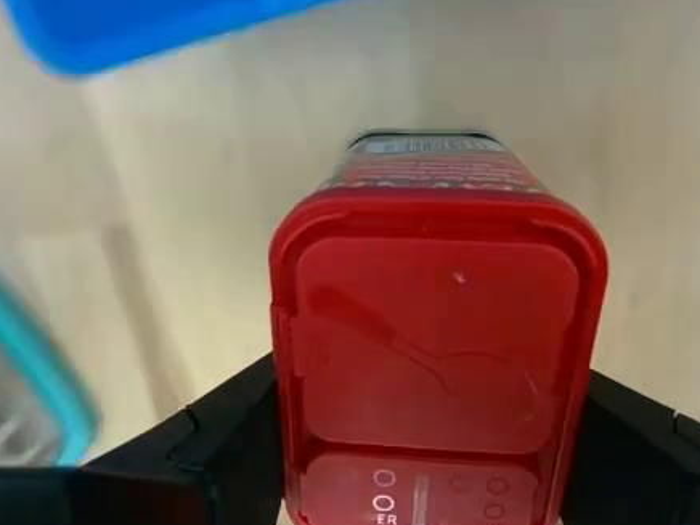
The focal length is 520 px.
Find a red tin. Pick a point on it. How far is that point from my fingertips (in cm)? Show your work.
Where the fingertips would meet: pixel (411, 369), depth ≈ 11.0 cm
Red tin: pixel (437, 387), depth ≈ 7.6 cm
Forward = object depth - fingertip depth = 7.6 - 11.0 = -3.4 cm
Right of the fingertips ≈ 0.1 cm
Down from the fingertips ≈ -0.3 cm
Distance = √(forward² + right² + down²) = √((-3.4)² + 0.1² + (-0.3)²) = 3.4 cm
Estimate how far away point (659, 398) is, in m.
0.168
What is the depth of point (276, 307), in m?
0.076
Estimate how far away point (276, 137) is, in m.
0.150
